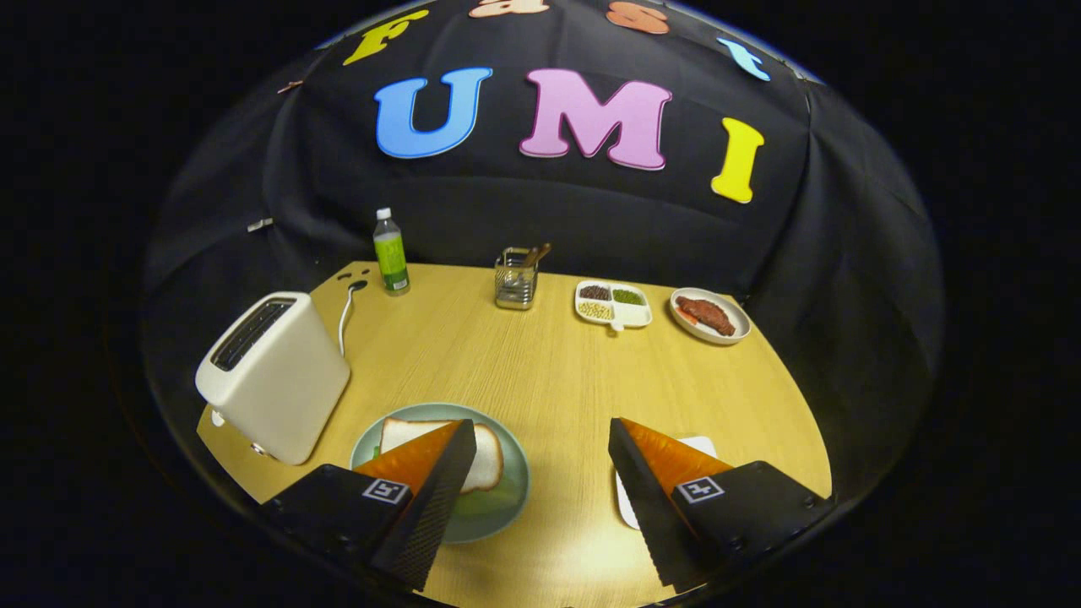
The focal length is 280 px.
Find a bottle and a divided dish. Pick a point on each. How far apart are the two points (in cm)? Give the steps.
Bottle: pixel (391, 253), depth ≈ 51.7 cm
Divided dish: pixel (615, 304), depth ≈ 56.0 cm
Offset in the image plane ≈ 49.4 cm
Depth offset = 56.0 - 51.7 = 4.3 cm
Distance = √(offset in the image plane² + depth offset²) = √(49.4² + 4.3²) = 49.6 cm
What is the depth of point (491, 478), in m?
0.23
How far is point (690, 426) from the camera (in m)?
0.33
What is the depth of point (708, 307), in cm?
54.5
